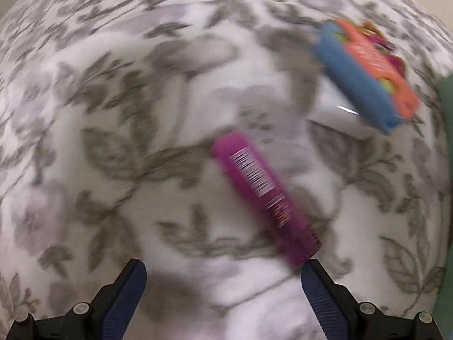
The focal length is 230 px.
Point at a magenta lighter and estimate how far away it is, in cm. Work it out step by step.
Pixel: (266, 202)
Edges: (221, 136), (310, 257)
Size in pixels = √((310 − 221)² + (257 − 136)²) = 150 px
True size ≈ 7.8 cm
Depth = focal length × true size / size in pixels = 230 × 7.8 / 150 = 12.0 cm
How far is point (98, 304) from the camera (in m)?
0.071
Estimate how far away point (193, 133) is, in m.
0.126
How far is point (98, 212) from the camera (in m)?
0.122
